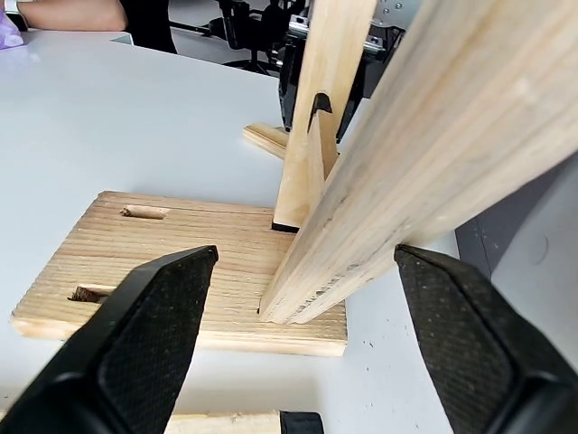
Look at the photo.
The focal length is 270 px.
> In three-dimensional space, how far apart are the spot at pixel x=337, y=95 and the spot at pixel x=157, y=373?
18.1 cm
> does the spot at pixel x=426, y=134 sit further than 11 cm away from the lens
No
> Seen from the camera, which is farther off, the spot at pixel x=275, y=291 or the spot at pixel x=157, y=373?
The spot at pixel x=275, y=291
> Out of the spot at pixel x=337, y=95 and the spot at pixel x=425, y=117, which is closer in?
The spot at pixel x=425, y=117
> What is the distance between the spot at pixel x=426, y=134 and the spot at pixel x=275, y=291, measured point to point?
12.8 cm
